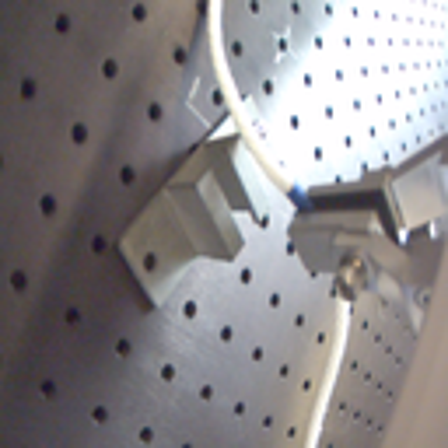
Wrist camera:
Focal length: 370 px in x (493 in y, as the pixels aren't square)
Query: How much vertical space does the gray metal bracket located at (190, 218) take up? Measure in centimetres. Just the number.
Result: 2.8
